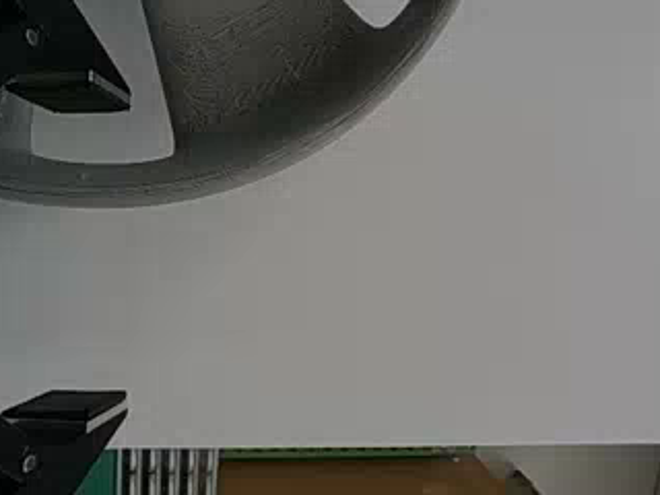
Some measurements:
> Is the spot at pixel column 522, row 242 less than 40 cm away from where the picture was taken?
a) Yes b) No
a
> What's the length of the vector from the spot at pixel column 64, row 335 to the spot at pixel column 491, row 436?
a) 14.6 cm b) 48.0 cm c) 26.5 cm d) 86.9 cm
c
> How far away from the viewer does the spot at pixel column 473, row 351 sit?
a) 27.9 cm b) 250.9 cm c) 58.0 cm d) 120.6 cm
a
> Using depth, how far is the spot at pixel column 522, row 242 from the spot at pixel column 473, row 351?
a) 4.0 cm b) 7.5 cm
b
